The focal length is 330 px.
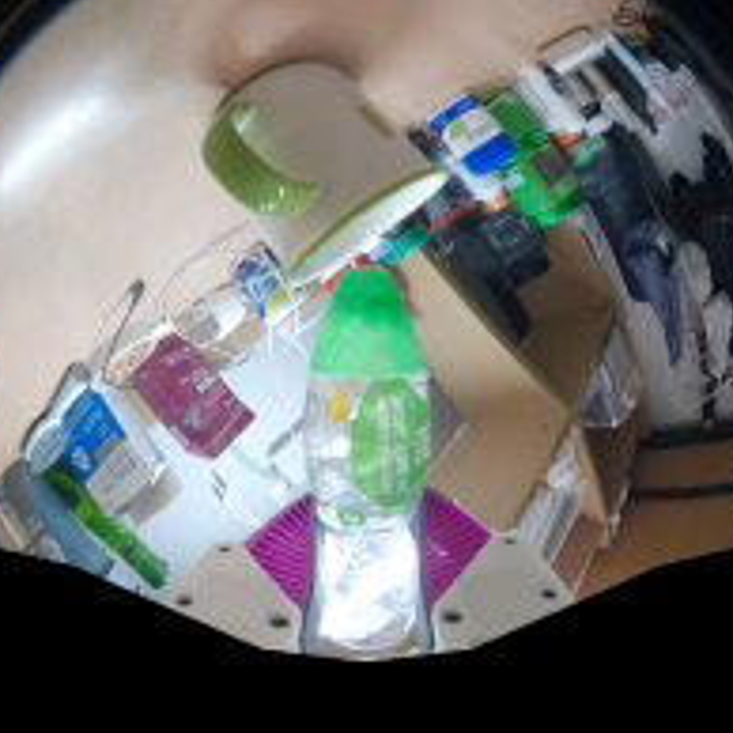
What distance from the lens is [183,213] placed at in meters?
0.177

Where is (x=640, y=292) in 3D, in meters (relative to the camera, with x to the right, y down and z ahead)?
(0.544, -0.143, 0.470)

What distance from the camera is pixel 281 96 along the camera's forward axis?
0.101 metres

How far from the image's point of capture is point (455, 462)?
21.90 inches

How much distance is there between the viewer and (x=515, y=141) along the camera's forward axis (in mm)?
281

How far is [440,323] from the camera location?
537mm

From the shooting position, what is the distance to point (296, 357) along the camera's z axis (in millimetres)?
636

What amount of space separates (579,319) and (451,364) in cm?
37.2

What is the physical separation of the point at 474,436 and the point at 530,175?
1.484 ft

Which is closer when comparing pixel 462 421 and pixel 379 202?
pixel 379 202

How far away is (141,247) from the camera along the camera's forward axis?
0.170 meters

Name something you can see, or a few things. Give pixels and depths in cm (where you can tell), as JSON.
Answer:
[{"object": "clear plastic water bottle", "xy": [368, 470]}, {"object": "pale green box", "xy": [549, 187], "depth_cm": 28.9}, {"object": "white table", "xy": [134, 168], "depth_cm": 10.2}, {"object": "purple packet", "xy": [190, 387], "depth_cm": 38.3}, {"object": "green bottle", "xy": [519, 160]}]

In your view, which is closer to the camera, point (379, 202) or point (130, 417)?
point (379, 202)

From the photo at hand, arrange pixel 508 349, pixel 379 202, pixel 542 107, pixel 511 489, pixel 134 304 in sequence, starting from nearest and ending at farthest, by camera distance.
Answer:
1. pixel 379 202
2. pixel 134 304
3. pixel 542 107
4. pixel 511 489
5. pixel 508 349

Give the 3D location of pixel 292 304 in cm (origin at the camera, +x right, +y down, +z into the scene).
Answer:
(-7.9, -6.7, 34.6)

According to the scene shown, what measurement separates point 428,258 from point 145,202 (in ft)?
1.338

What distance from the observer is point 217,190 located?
183 mm

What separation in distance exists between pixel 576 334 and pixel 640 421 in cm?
36.5
